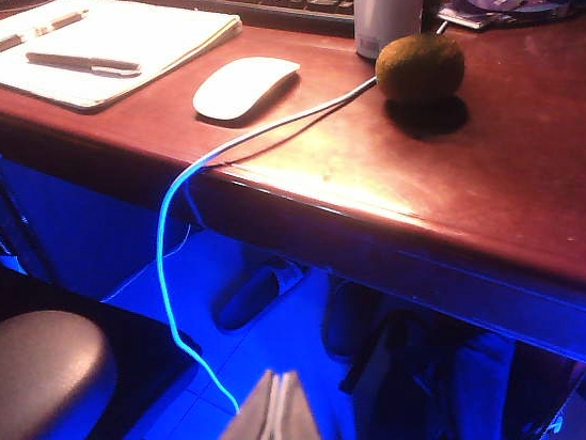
Which side of the white mouse is the inner side, facing the kiwi, in the image, right or left? right
Sweeping the white mouse farther from the kiwi: fingers go on which side of the white mouse, left or right, in the camera view? right
